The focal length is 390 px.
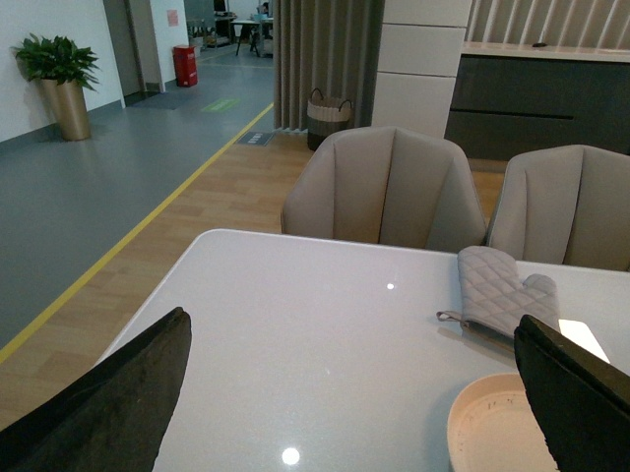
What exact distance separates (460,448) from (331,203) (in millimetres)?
567

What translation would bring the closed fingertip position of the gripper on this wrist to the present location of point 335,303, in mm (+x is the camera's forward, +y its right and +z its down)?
(548, 25, 81)

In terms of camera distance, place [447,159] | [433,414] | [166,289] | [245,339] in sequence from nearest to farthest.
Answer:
[433,414], [245,339], [166,289], [447,159]

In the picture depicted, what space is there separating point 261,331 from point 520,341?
51.8cm

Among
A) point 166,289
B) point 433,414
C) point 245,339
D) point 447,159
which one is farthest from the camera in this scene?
point 447,159

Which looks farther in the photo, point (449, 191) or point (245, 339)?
point (449, 191)

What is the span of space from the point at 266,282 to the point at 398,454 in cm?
36.1

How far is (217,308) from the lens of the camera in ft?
2.082

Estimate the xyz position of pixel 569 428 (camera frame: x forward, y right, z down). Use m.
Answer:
(0.080, 0.052, 0.038)

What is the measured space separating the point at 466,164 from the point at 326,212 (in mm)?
321

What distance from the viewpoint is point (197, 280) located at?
695 millimetres

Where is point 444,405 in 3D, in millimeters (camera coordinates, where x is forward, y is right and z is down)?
(479, 159, 201)

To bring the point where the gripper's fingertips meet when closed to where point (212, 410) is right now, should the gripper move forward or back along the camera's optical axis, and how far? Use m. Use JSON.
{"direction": "forward", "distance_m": 0.369}

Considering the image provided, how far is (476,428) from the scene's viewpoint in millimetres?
446

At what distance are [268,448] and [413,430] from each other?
16.7cm

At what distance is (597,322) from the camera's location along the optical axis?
62.0 centimetres

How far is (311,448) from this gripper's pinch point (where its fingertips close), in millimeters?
389

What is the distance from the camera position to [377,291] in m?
0.680

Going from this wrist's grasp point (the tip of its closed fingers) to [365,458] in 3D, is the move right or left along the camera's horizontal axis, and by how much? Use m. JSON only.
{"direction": "right", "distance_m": 0.046}

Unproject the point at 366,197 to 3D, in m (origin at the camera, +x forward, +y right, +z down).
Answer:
(0.879, 0.116, -0.099)

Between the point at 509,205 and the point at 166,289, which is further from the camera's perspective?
the point at 509,205

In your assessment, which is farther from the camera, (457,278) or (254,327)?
(457,278)

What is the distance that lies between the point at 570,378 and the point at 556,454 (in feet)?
0.066

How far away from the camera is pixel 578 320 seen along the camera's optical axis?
2.046 ft

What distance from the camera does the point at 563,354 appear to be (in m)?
0.082

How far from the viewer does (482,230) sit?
0.852 metres

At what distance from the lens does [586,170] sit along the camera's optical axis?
2.748ft
